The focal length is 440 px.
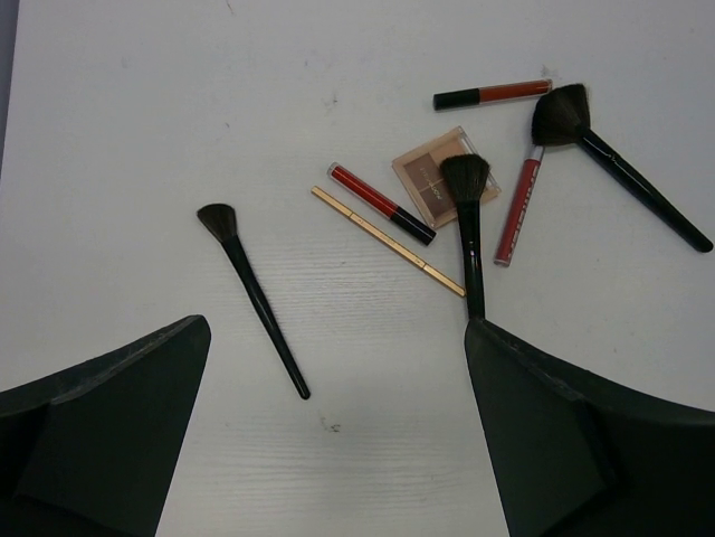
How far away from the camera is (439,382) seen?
342 millimetres

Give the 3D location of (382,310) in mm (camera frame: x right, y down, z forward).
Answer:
(24, 27, 350)

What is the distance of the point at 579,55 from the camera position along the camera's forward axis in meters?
0.386

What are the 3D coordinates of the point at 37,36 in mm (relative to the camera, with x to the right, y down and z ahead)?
(-284, -215, 388)

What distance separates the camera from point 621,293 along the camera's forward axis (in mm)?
352

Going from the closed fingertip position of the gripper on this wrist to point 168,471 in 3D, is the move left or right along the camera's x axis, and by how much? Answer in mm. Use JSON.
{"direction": "left", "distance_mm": 45}

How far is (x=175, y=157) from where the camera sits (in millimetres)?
370

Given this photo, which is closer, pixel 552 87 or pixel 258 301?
pixel 258 301

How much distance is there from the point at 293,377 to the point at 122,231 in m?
0.188

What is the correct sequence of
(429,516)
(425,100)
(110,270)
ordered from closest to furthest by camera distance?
(429,516)
(110,270)
(425,100)

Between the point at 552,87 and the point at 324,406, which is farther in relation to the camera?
the point at 552,87

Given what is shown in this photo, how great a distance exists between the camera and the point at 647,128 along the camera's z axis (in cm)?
37.5

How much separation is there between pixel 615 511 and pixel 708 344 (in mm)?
371

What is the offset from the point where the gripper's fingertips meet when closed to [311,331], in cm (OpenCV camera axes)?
(-2.8, 2.7, 19.8)

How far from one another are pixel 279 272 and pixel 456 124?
197 millimetres

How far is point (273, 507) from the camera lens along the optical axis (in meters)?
0.328

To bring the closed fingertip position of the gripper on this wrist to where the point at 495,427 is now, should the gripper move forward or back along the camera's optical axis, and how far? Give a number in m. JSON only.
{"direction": "back", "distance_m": 0.029}

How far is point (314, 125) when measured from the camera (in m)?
0.375

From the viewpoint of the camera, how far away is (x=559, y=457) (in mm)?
83

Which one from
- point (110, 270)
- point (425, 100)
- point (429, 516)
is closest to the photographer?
point (429, 516)

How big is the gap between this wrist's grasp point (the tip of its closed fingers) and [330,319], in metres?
0.201

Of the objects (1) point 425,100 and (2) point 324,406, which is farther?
(1) point 425,100

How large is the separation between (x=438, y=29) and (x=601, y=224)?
22.3cm

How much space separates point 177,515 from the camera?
1.072 ft

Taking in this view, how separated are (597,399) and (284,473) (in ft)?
0.985

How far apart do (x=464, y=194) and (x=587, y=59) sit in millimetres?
180

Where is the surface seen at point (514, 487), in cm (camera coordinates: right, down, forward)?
(4.0, 5.2, 10.6)
